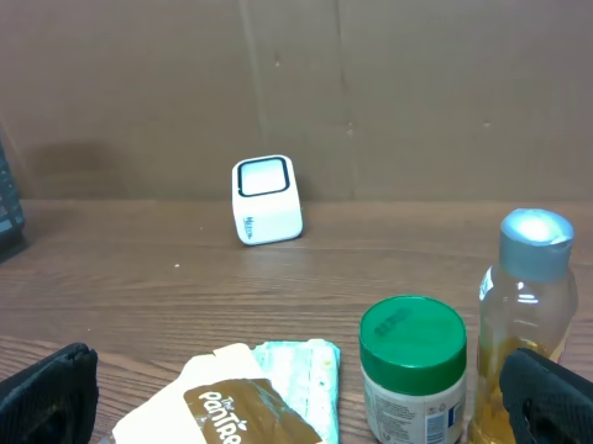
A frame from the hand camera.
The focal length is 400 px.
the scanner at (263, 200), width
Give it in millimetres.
Around 89 millimetres.

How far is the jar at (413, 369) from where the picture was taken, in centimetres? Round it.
Around 22 centimetres.

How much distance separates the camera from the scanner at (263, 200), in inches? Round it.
Around 21 inches.

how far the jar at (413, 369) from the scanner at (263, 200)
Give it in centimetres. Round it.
Around 35 centimetres.

